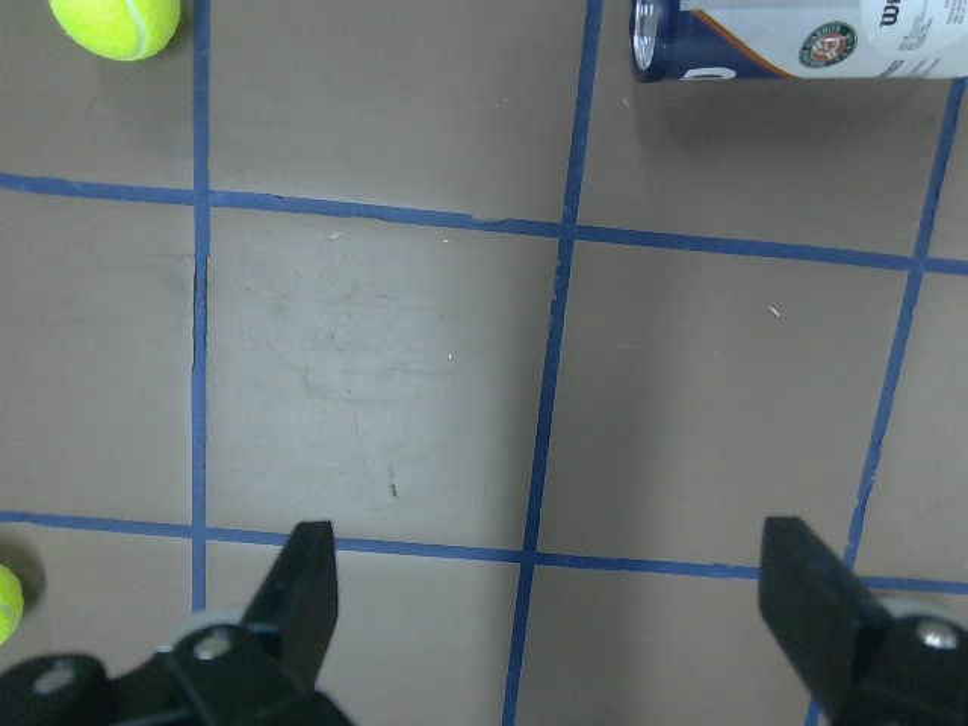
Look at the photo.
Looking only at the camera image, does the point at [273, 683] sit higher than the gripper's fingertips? no
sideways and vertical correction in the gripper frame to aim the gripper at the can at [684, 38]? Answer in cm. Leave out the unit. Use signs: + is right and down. +8.4, -16.2
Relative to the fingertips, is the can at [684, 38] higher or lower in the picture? higher
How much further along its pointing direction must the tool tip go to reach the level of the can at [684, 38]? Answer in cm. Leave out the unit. 26.2
